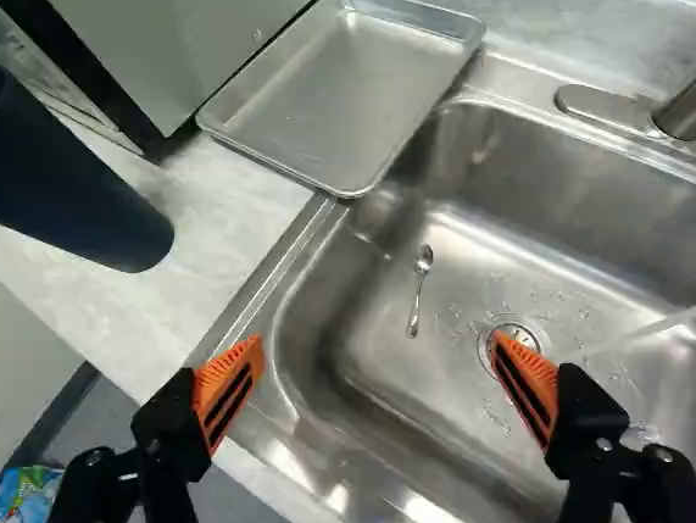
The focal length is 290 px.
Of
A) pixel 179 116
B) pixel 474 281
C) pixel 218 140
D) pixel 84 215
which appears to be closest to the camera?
pixel 84 215

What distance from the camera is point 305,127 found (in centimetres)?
36.6

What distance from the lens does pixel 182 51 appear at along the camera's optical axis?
31.5 centimetres

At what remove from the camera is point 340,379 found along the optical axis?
17.28 inches

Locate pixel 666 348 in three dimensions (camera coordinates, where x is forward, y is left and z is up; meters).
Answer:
(0.384, -0.481, -0.131)

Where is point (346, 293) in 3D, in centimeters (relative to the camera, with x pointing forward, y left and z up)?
(39.6, 0.1, -4.4)

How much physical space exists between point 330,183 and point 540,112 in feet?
0.898

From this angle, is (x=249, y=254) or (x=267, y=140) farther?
(x=267, y=140)

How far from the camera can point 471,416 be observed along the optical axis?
1.342ft

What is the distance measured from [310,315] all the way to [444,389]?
0.256 m

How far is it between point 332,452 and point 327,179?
0.860 ft

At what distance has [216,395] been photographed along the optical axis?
0.433ft

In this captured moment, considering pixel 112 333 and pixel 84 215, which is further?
pixel 112 333

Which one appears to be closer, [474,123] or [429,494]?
[429,494]

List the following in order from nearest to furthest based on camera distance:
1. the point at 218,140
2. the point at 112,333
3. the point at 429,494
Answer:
1. the point at 429,494
2. the point at 112,333
3. the point at 218,140

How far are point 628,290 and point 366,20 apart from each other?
1.883 feet

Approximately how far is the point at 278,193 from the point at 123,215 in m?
0.138

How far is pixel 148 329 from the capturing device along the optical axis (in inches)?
11.43

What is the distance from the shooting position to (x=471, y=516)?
20.3 cm

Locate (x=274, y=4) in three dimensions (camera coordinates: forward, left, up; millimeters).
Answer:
(377, 89, 316)

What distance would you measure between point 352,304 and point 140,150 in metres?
0.309

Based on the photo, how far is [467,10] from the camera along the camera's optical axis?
399mm

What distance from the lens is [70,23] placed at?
0.770 ft
